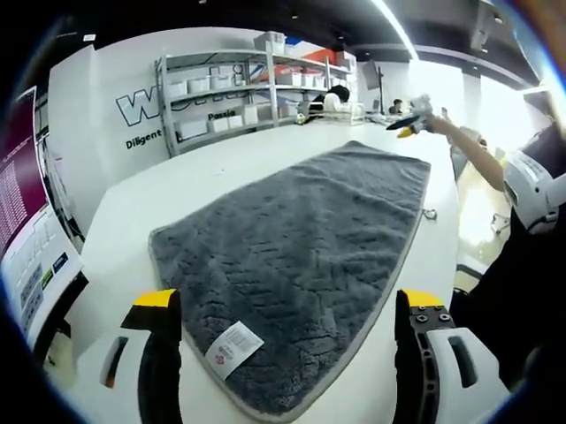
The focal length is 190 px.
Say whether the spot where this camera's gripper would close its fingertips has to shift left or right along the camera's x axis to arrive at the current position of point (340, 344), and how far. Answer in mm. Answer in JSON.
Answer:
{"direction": "right", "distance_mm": 47}

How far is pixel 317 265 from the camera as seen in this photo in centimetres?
20.1

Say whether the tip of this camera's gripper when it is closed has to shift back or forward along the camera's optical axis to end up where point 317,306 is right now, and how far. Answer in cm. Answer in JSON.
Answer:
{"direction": "forward", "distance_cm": 3.3}

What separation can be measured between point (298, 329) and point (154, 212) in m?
0.40

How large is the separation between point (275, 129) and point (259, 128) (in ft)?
6.28

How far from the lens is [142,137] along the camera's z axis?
1.80 m

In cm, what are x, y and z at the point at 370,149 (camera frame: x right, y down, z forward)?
(30.1, -21.9, 59.8)

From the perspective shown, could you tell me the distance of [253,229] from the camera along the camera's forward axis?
266 millimetres

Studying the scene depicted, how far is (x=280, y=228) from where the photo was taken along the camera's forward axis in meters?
0.26

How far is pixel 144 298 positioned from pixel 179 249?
17.1cm

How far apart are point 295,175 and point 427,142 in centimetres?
92.1

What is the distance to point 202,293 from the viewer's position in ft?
0.57

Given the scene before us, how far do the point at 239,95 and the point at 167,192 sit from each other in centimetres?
290.7

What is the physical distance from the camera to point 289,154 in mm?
610

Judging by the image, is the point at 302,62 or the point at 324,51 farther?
the point at 324,51

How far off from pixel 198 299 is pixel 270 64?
115.23 inches

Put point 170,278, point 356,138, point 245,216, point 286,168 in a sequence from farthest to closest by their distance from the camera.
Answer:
point 356,138
point 286,168
point 245,216
point 170,278

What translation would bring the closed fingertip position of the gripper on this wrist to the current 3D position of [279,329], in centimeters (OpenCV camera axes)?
(-0.3, 5.3, 1.5)

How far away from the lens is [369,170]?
0.42 meters

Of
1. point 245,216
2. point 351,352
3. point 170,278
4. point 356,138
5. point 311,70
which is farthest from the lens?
point 311,70

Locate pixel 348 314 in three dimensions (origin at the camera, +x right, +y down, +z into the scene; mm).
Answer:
(57, 95, 146)

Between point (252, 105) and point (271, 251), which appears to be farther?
point (252, 105)

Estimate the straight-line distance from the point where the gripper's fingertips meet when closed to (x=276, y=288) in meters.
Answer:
0.06

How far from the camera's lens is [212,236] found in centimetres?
25.6

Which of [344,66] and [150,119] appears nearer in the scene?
[150,119]

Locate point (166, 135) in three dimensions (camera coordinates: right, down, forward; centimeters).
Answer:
(-161.3, -101.6, 199.7)

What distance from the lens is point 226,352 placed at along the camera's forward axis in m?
0.12
